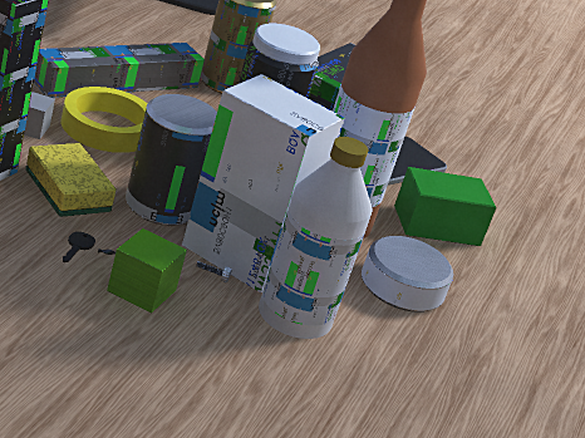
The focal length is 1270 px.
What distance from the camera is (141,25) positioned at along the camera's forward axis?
1612 millimetres

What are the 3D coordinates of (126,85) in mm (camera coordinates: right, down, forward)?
(-190, -152, 1438)

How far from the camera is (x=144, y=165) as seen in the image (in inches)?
47.29

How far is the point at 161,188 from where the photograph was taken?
1203mm

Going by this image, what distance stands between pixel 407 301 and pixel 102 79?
17.66 inches

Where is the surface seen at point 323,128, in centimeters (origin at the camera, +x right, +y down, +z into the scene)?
(2.7, -7.9, 111.0)

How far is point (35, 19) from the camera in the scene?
1.141m

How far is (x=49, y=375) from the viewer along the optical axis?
1.000 metres

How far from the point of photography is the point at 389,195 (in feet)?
4.605

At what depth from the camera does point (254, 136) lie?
112.1cm

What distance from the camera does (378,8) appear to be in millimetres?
1890

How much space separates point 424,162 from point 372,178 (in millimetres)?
229

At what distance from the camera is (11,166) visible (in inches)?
48.16

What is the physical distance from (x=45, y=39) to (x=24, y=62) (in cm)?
35.9

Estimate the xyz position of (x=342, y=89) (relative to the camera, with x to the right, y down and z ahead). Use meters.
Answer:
(0.049, -0.127, 1.241)
